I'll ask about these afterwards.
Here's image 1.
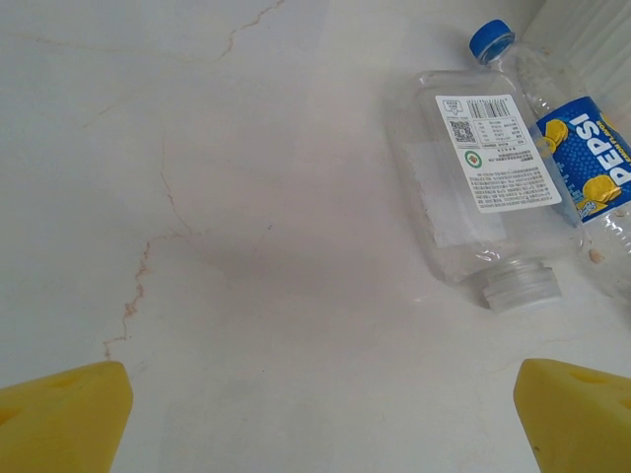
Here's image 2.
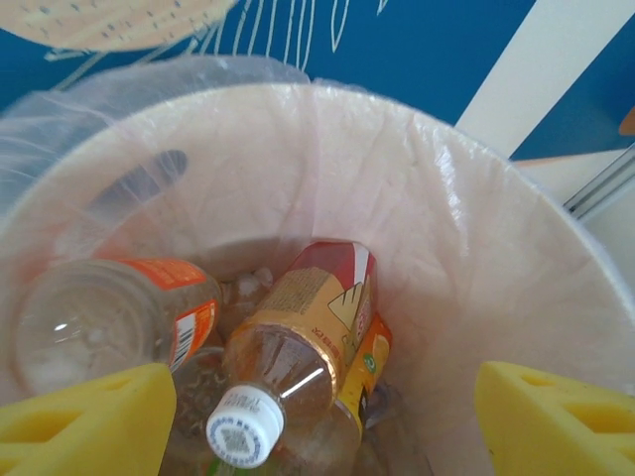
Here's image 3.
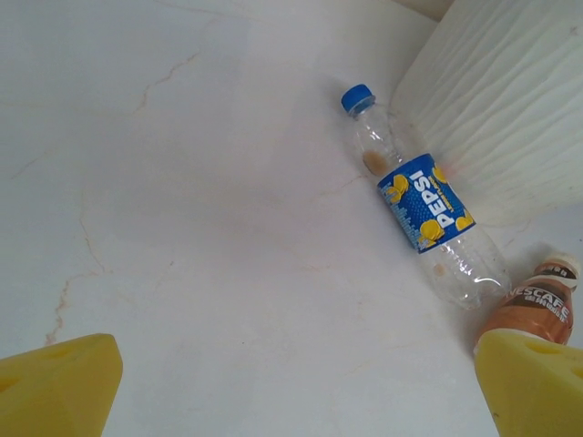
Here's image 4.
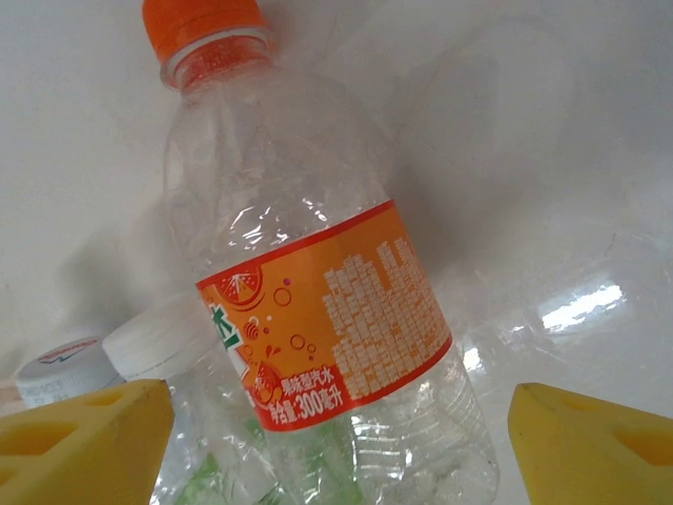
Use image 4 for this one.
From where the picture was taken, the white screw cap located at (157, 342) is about 0.127 m away.
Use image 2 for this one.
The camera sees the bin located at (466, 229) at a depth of 0.244 m.
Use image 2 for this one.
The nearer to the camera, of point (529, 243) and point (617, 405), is point (617, 405).
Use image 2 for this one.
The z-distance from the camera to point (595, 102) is 0.450 m.
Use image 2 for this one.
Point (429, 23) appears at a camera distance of 0.286 m.
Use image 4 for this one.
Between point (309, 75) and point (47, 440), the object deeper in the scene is point (309, 75).
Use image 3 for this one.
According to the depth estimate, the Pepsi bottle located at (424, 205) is 0.310 m from the camera.
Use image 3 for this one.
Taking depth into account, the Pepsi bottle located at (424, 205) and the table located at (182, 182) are 0.210 m apart.
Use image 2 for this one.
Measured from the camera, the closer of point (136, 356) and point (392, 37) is point (136, 356).
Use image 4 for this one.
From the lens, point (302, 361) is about 0.095 m away.
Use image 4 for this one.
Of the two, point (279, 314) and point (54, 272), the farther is point (54, 272).
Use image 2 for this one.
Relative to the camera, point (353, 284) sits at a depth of 0.248 m.
